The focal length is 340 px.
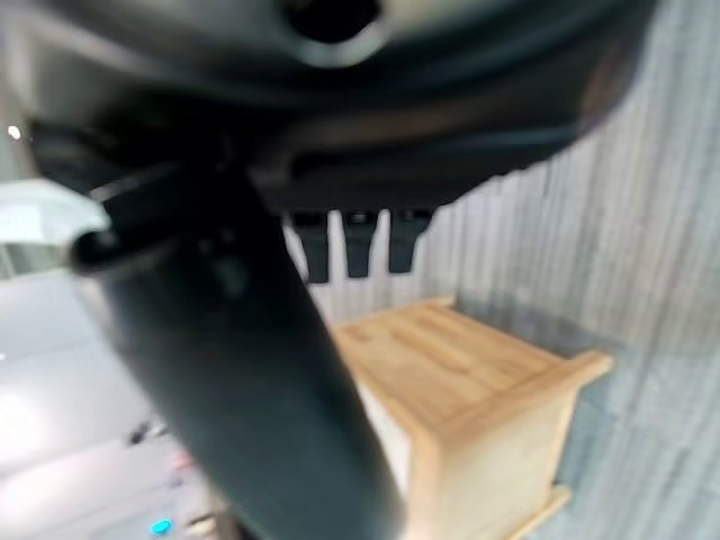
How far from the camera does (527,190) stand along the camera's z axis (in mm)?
750

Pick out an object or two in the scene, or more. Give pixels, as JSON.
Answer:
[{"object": "cabinet", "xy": [485, 395]}]

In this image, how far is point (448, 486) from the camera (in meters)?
0.496

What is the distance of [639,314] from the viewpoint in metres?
0.611

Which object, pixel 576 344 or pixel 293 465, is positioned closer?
pixel 293 465

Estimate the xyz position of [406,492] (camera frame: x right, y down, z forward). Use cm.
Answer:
(7.5, 33.0, 53.2)

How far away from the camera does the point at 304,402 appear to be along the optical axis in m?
0.074

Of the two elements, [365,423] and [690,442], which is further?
[690,442]

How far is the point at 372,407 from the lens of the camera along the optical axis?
1.855 ft

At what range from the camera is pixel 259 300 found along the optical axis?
67 mm

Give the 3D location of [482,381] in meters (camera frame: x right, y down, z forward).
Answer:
(0.206, 0.168, 0.567)

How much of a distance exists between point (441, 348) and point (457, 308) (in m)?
0.395

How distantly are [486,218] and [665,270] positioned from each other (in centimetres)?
38.2

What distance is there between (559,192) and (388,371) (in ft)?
1.636

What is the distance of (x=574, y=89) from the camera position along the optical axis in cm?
6.2

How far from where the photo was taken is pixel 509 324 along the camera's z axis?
2.877 feet

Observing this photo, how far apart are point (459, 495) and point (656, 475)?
1.430ft
